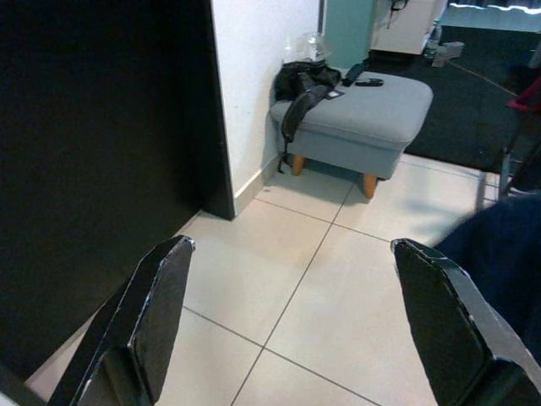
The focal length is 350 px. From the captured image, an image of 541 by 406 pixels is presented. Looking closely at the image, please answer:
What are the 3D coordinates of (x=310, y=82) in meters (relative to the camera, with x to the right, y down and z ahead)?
(0.138, -0.443, 1.274)

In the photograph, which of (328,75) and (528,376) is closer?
(528,376)

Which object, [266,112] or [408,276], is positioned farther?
[266,112]

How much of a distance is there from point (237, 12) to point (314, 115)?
16.89 inches

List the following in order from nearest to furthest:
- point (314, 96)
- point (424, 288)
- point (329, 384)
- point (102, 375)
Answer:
1. point (102, 375)
2. point (424, 288)
3. point (329, 384)
4. point (314, 96)

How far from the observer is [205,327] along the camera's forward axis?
0.997 metres

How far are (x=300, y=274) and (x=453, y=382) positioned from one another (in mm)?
1079

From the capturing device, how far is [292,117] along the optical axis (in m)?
1.257

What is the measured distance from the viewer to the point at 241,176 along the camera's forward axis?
1.318 meters

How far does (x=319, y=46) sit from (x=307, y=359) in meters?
1.122

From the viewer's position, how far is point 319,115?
1.251 m

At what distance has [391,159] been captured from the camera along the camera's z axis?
1.238 meters

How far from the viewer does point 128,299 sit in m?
0.075

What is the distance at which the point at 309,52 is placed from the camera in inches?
52.74

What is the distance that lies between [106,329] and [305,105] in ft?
4.096

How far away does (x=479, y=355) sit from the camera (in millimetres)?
68

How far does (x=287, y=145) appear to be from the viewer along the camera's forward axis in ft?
4.516

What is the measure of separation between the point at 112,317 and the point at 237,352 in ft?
3.142

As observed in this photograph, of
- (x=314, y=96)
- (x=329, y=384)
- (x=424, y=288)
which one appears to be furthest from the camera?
(x=314, y=96)

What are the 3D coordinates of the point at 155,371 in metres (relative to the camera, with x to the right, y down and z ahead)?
(-0.026, 0.037, 0.075)

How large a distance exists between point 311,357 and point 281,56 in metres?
1.058

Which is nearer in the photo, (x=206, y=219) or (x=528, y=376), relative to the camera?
(x=528, y=376)

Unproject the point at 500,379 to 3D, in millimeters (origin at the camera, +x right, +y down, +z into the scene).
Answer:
(43, 34, 65)
